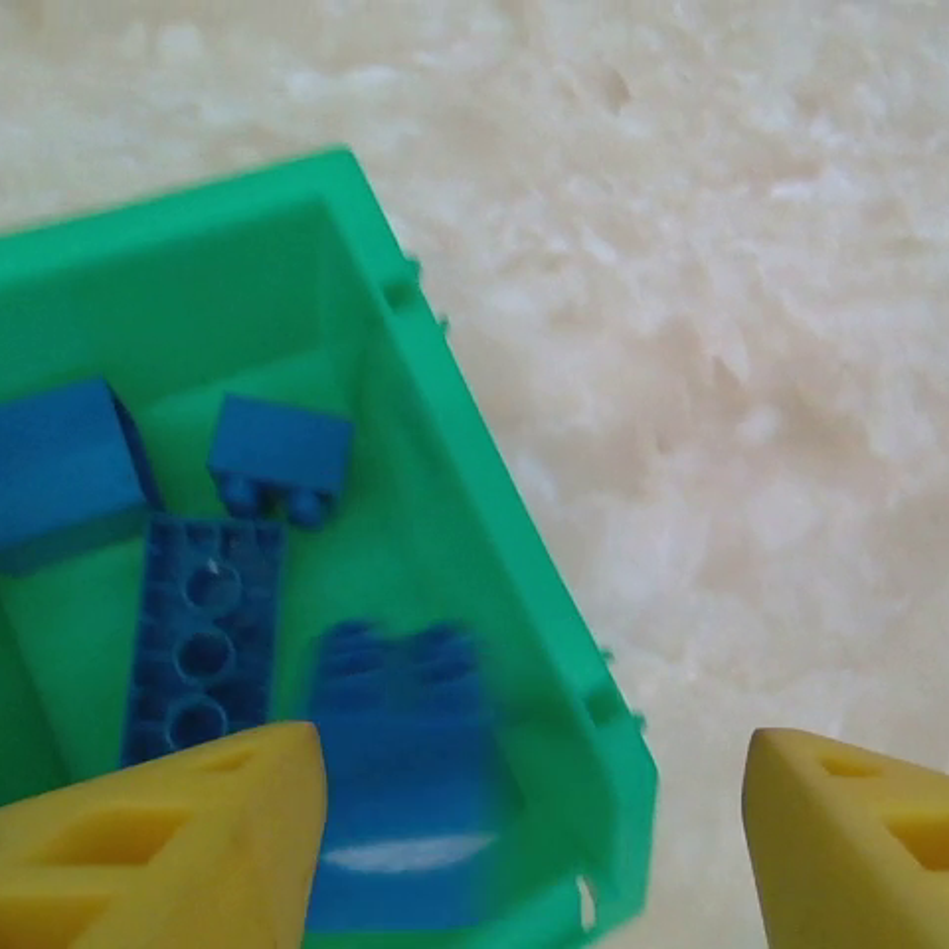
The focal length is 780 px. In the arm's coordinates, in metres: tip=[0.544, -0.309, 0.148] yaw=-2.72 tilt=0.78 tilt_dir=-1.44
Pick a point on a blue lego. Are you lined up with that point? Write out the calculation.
Blue lego: at (42, 479)
Spot straight below the gripper: (404, 731)
Offset right in the image ≈ -0.087 m
Offset up in the image ≈ 0.053 m
Image right, in the arm's axes = (cos(yaw), sin(yaw)) = (cos(-2.72), sin(-2.72)) = (-0.912, -0.409)
Image up, in the arm's axes = (-sin(yaw), cos(yaw)) = (0.409, -0.912)
Move = offset right * image right + offset up * image up = -0.087 * (-0.912, -0.409) + 0.053 * (0.409, -0.912) = (0.101, -0.013) m
Goal = tip + move = (0.544, -0.309) + (0.101, -0.013) = (0.645, -0.322) m
Length of the move = sqrt(0.101^2 + (-0.013)^2) = 0.102 m
Lined up (within 0.02 m)? 0.102 >= 0.02, so no
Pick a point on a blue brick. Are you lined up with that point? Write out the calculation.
Blue brick: at (275, 453)
Spot straight below the gripper: (404, 731)
Offset right in the image ≈ -0.038 m
Offset up in the image ≈ 0.063 m
Image right, in the arm's axes = (cos(yaw), sin(yaw)) = (cos(-2.72), sin(-2.72)) = (-0.912, -0.409)
Image up, in the arm's axes = (-sin(yaw), cos(yaw)) = (0.409, -0.912)
Move = offset right * image right + offset up * image up = -0.038 * (-0.912, -0.409) + 0.063 * (0.409, -0.912) = (0.060, -0.042) m
Goal = tip + move = (0.544, -0.309) + (0.060, -0.042) = (0.604, -0.351) m
Length of the move = sqrt(0.060^2 + (-0.042)^2) = 0.073 m
Lined up (within 0.02 m)? 0.073 >= 0.02, so no
